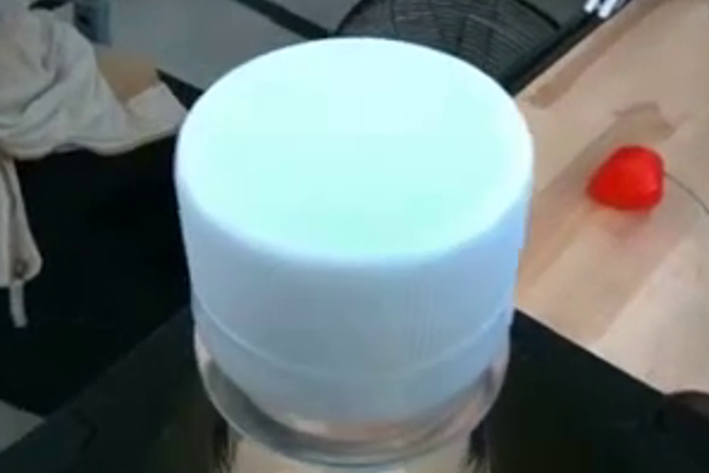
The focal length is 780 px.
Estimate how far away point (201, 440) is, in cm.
8.3
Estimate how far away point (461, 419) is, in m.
0.082
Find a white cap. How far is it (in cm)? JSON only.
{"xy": [354, 144], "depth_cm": 7.0}
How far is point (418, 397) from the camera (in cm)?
7.4
